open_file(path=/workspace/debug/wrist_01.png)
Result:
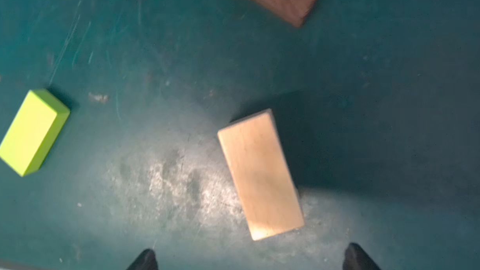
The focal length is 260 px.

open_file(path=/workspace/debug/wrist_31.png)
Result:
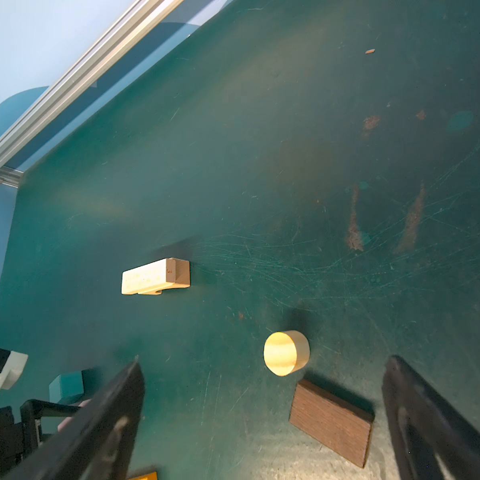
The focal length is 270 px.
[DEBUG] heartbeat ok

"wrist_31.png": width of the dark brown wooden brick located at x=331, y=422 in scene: 0.035 m
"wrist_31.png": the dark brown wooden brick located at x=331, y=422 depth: 0.204 m
